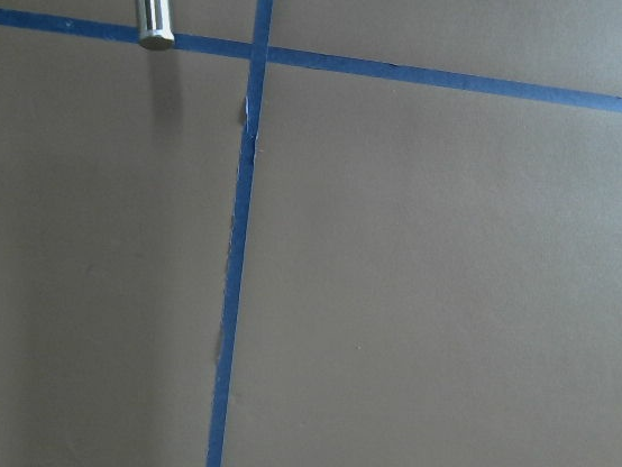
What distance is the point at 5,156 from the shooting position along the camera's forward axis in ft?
1.062

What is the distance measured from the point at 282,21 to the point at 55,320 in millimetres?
241

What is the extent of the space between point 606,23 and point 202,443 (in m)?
0.395

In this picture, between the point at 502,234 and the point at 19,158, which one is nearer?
the point at 19,158

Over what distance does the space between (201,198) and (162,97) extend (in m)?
0.068

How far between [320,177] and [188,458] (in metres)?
0.208

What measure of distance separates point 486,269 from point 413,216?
0.064 meters

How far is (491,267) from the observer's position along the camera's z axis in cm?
35.7

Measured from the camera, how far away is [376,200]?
0.347 meters

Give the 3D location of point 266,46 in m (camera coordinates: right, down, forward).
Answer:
(-0.028, -0.120, 0.334)

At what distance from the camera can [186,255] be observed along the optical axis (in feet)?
1.109

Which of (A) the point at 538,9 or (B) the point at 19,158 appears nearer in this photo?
(B) the point at 19,158

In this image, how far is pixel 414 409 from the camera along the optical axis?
0.359m

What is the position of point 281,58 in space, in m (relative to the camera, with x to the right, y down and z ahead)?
(-0.019, -0.112, 0.335)

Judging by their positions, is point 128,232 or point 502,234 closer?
point 128,232

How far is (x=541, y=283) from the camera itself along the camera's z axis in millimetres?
362

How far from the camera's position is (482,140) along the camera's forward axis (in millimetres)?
351

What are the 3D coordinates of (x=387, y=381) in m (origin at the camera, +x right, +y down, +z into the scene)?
(0.053, 0.102, 0.356)

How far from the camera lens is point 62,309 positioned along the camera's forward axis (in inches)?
13.12

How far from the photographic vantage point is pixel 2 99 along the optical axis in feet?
1.055

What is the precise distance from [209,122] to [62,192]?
103 mm
